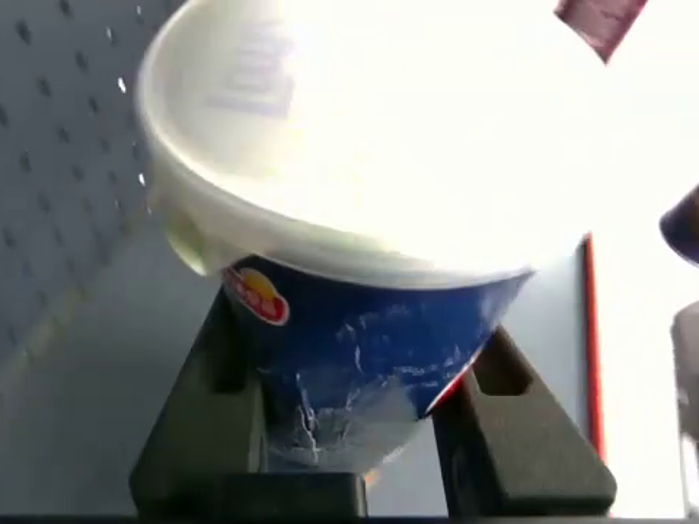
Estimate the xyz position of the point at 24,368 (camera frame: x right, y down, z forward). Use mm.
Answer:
(-167, 55, 228)

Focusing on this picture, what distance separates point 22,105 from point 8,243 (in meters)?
0.065

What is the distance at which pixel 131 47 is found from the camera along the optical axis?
26.4 centimetres

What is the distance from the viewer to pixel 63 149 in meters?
0.234

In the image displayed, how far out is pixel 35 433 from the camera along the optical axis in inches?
8.26

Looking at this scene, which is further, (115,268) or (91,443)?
(115,268)

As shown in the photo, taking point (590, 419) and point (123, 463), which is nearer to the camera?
point (123, 463)

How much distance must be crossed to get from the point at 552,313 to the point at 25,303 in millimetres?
296

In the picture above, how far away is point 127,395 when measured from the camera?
0.227m

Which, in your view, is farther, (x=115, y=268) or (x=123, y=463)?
(x=115, y=268)

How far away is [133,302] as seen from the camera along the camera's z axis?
10.24 inches

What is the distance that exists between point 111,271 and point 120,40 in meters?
0.131

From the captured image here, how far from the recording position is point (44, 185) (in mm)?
226

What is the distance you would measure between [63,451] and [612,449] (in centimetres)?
27.7

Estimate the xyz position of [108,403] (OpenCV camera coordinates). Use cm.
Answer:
(-11.9, 7.0, 22.3)

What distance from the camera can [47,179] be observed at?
22.8 centimetres

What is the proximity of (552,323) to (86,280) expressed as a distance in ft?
0.904

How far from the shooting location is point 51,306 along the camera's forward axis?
249 millimetres

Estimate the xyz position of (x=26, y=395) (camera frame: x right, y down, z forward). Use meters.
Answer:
(-0.160, 0.066, 0.221)

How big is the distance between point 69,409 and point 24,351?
0.044 meters

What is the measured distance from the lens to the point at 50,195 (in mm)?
233
